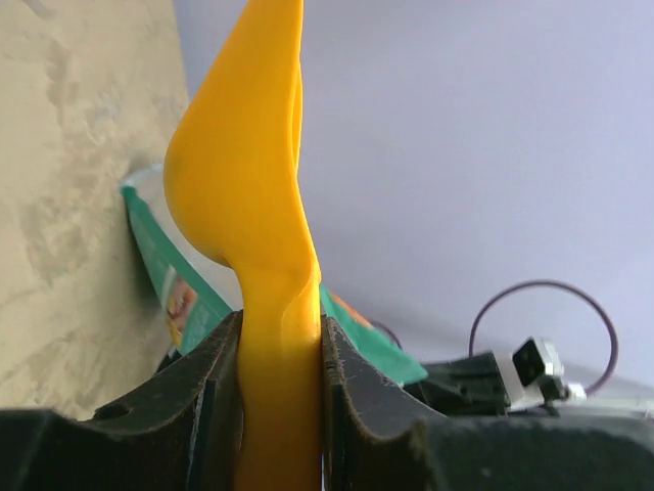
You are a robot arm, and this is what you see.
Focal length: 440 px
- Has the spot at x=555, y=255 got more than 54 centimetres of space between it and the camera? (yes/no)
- Yes.
